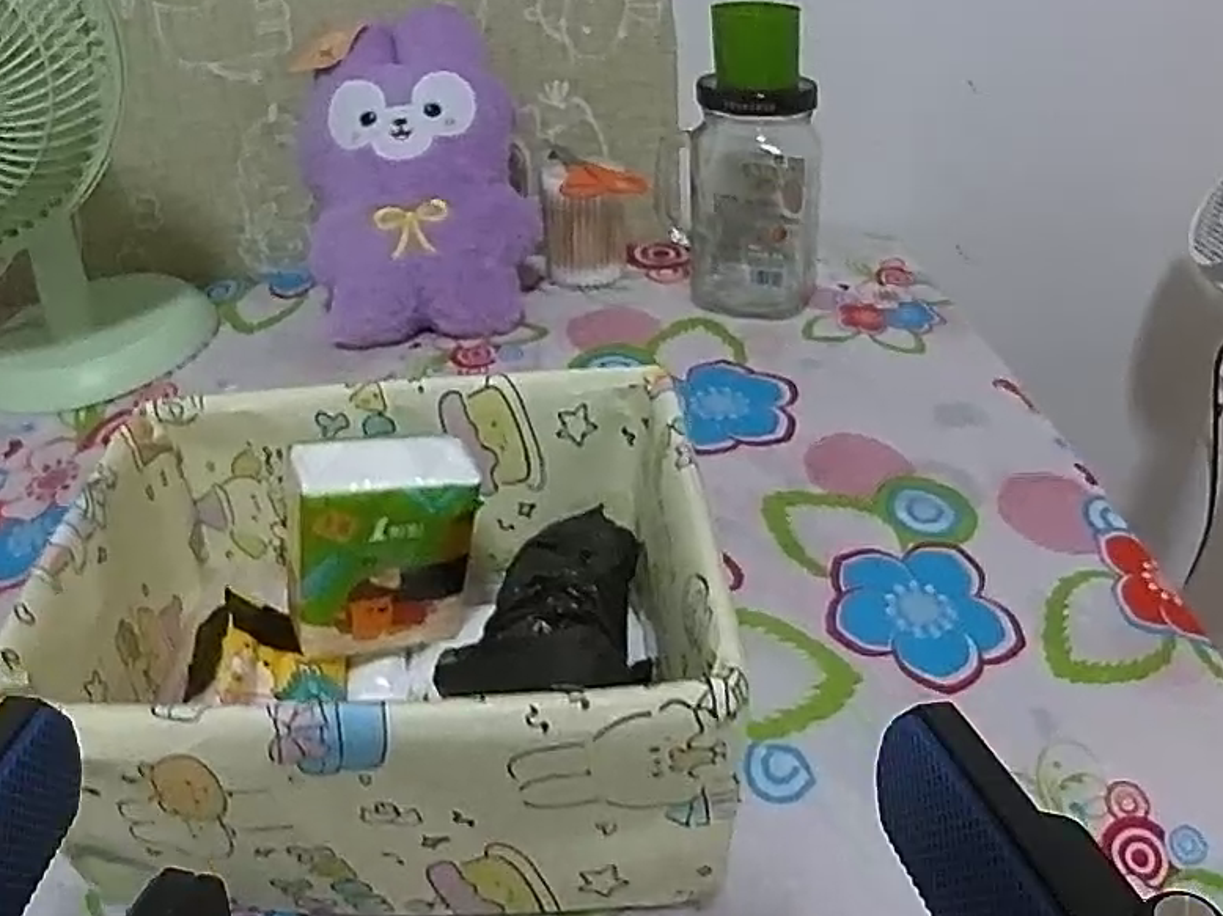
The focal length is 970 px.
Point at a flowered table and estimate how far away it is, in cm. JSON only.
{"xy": [926, 600], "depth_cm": 35.3}
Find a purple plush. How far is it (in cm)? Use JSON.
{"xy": [415, 176], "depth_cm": 55.7}
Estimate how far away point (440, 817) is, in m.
0.228
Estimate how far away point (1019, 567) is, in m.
0.361
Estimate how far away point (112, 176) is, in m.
0.675
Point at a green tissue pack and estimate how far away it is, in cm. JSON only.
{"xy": [384, 530], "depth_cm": 27.6}
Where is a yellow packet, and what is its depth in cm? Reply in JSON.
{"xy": [250, 655], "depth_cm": 28.8}
